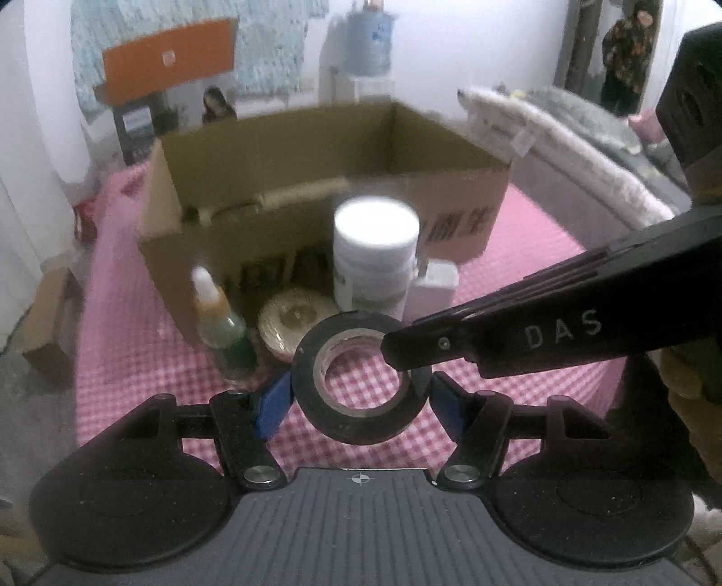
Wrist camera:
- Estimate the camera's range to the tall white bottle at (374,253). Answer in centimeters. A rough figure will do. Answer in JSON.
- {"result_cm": 19}
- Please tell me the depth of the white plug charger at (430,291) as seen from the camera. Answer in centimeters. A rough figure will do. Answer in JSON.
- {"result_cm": 26}
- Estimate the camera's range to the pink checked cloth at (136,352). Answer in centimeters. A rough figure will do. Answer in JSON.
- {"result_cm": 24}
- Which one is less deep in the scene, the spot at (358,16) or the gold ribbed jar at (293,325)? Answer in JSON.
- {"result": "gold ribbed jar at (293,325)"}
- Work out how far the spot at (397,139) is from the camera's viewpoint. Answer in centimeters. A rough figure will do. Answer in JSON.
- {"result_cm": 42}
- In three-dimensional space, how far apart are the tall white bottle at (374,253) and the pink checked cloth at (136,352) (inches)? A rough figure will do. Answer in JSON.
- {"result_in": 9}
